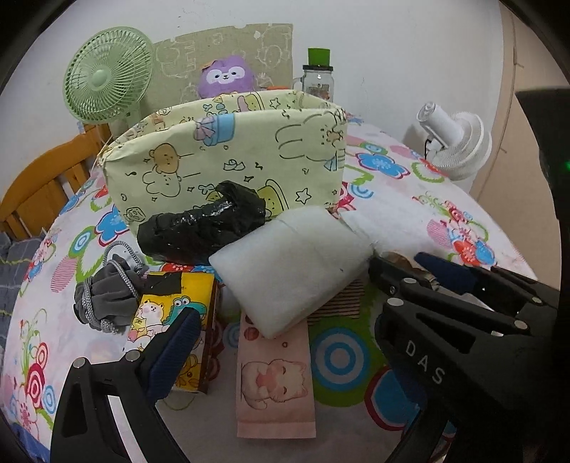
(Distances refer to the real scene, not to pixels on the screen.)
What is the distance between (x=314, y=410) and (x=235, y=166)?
0.162 m

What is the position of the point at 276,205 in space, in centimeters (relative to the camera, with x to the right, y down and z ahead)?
(-0.9, -3.6, 18.4)

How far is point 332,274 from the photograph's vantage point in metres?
0.125

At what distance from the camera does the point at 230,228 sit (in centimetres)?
13.8

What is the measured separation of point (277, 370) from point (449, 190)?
0.324m

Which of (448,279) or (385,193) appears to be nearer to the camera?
(448,279)

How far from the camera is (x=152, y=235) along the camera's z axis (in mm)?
139

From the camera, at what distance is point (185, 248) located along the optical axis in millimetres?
142

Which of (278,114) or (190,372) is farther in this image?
(278,114)

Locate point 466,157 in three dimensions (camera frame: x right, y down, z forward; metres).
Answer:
(0.560, -0.285, 0.470)

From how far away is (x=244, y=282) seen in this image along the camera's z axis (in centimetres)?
12.2

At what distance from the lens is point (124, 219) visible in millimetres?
155

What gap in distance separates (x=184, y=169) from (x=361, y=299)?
15.7cm

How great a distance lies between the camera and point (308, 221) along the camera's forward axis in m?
0.148

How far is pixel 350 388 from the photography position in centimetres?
10.3

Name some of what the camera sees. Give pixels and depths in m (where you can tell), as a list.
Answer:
- yellow tissue pack (155, 315): 0.109 m
- pink pack (274, 381): 0.099 m
- green lid (319, 57)
- grey drawstring pouch (107, 296): 0.106 m
- white fan (456, 142): 0.501 m
- orange wooden chair (46, 185)

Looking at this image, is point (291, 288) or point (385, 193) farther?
point (385, 193)

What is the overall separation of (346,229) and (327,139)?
6.9 cm
